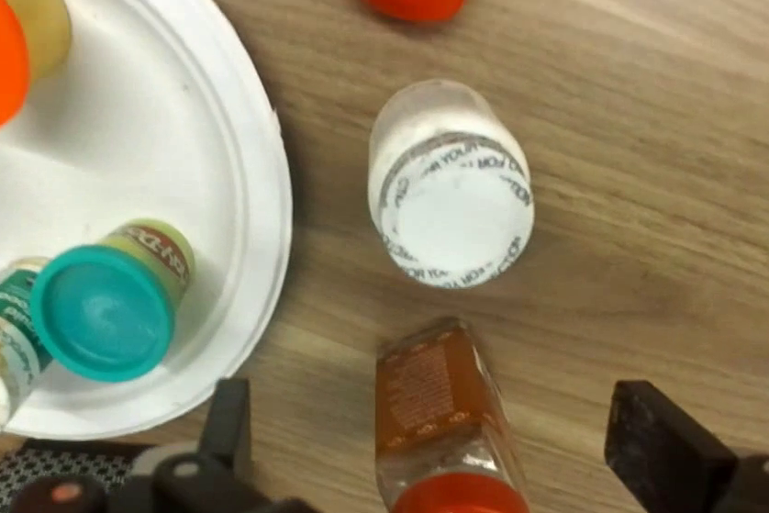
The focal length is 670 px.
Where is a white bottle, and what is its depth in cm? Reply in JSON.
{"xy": [451, 202], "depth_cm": 17.4}
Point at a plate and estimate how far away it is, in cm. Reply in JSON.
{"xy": [140, 138], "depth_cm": 25.8}
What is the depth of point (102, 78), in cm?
24.8
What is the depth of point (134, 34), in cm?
23.8
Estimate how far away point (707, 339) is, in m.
0.274
